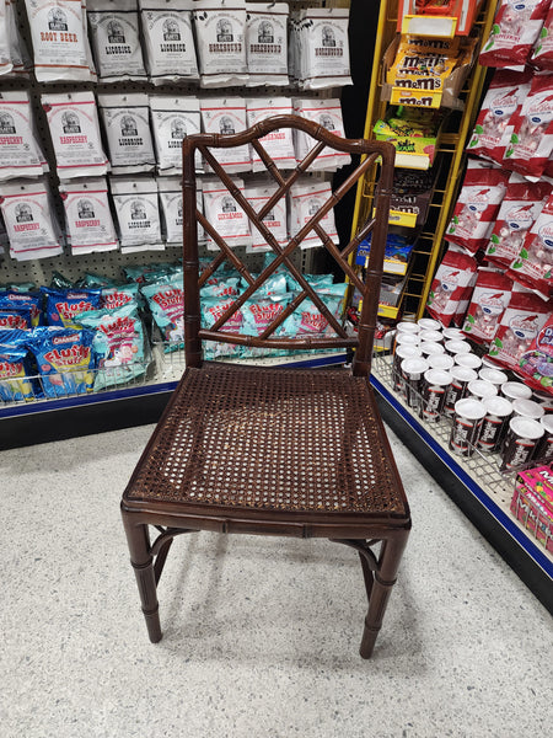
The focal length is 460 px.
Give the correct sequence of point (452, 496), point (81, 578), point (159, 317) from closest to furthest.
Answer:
point (81, 578), point (452, 496), point (159, 317)

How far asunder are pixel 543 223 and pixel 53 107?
166 centimetres

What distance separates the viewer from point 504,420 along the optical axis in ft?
5.03

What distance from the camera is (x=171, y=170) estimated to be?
1.77 metres

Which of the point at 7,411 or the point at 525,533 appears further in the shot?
the point at 7,411

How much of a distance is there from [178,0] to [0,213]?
992mm

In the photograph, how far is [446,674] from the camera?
116cm

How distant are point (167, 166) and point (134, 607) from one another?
1502 mm

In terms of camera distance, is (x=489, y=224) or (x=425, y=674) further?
(x=489, y=224)

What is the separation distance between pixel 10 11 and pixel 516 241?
5.94 feet

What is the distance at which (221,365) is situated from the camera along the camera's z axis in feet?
4.35

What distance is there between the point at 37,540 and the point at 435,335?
163 centimetres

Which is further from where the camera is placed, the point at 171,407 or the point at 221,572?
the point at 221,572

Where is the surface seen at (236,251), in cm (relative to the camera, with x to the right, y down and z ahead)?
(-20, -57, 225)

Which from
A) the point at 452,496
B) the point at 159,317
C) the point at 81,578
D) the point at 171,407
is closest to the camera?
the point at 171,407

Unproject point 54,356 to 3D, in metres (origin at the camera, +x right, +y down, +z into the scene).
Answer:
(-0.82, -0.05, 1.71)

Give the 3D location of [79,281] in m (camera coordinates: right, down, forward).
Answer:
(-0.88, -0.39, 2.04)

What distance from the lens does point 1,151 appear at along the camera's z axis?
1543 mm

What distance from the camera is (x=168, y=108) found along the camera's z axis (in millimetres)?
1669

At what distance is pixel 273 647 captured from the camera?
121cm

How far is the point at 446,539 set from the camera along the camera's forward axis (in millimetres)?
1525

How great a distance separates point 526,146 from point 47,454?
2.06m

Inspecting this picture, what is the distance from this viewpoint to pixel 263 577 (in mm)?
1389
